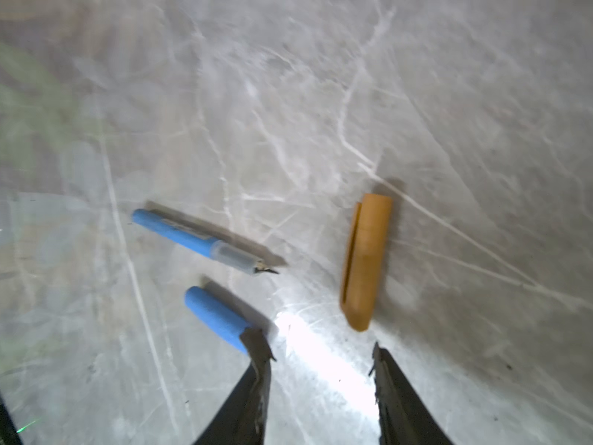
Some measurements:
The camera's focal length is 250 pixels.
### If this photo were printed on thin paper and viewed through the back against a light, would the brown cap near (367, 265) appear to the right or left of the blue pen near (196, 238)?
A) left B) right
A

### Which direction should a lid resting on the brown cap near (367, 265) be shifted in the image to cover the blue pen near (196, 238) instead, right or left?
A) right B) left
B

